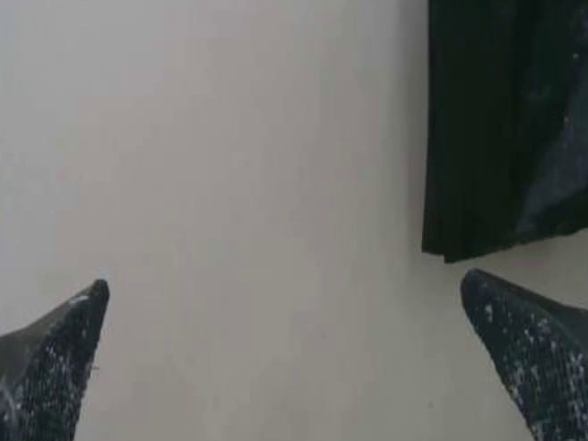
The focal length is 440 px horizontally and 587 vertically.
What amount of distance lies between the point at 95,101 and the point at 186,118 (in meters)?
0.09

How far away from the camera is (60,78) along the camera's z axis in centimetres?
40.5

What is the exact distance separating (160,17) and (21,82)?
151mm

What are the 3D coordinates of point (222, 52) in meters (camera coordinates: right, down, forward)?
(-0.065, -0.114, 0.399)

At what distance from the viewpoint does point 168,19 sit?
0.39 meters

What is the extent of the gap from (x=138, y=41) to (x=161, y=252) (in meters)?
0.17

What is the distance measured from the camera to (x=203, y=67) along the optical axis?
1.321ft

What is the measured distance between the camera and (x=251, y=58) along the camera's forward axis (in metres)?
0.40

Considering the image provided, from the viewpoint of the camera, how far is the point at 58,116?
416 millimetres

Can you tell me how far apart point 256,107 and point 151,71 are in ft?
0.34

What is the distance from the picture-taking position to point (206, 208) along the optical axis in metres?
0.45

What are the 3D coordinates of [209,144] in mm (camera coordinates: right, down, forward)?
(-83, -55, 426)

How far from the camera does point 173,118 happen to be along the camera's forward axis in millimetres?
418

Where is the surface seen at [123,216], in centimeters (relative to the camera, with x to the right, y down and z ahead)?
(-18.1, -0.3, 45.0)

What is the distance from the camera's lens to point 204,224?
0.46m

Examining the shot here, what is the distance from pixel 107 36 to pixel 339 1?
21.0 cm

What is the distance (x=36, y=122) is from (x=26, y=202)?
0.07 m

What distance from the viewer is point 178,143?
425 mm
